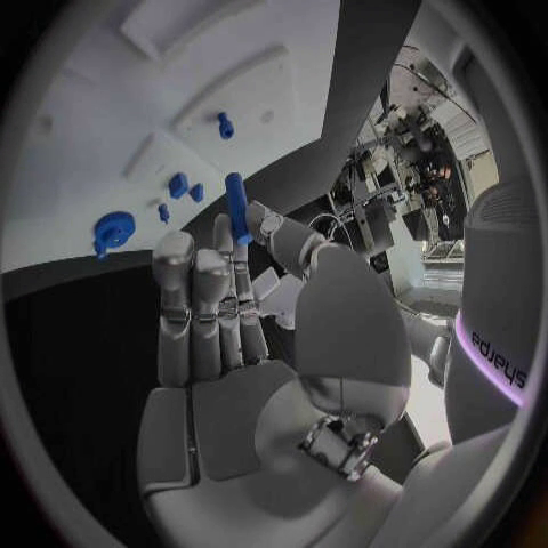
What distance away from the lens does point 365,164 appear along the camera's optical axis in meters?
1.067

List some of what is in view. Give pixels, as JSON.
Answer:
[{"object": "short blue plastic peg", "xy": [238, 208]}]

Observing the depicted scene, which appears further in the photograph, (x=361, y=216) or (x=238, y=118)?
(x=361, y=216)

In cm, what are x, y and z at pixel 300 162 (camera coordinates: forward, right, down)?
(28.7, 6.5, -18.7)

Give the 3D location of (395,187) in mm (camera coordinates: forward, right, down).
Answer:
(954, 1059, -579)

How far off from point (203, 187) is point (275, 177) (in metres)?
0.161

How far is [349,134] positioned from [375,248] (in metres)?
1.095

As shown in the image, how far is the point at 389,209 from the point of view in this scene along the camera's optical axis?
1.133 meters

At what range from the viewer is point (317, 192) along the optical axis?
557mm

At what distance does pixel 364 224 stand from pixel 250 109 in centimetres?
122.4

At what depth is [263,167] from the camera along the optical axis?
0.244m

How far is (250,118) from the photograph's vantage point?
0.427ft

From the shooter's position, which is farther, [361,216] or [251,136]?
[361,216]

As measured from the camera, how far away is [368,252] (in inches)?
42.55

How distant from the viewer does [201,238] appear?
43.0 centimetres

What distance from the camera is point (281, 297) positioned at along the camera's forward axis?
28.4cm

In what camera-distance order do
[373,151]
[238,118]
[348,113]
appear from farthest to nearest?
[373,151], [348,113], [238,118]

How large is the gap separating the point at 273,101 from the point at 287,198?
363 millimetres
